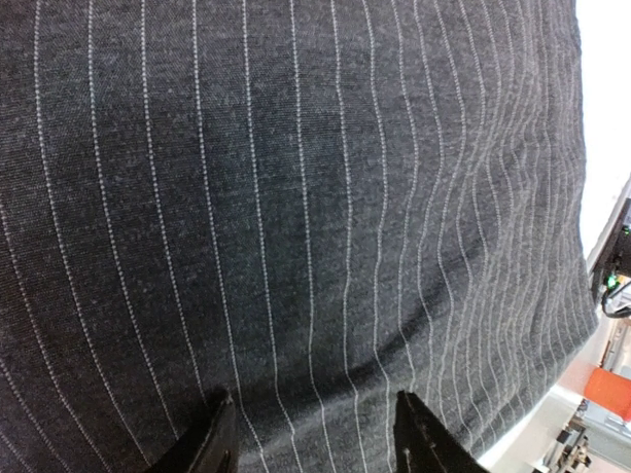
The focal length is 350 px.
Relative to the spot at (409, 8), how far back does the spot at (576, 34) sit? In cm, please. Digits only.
7.3
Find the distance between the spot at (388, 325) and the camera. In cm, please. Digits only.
12.4
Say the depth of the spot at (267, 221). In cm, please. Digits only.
8.6
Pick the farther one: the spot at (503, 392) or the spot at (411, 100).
spot at (503, 392)
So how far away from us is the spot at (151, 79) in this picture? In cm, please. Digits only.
6.4
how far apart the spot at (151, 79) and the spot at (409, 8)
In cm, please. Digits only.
8.0
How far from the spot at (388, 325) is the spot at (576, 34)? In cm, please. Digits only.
23.1
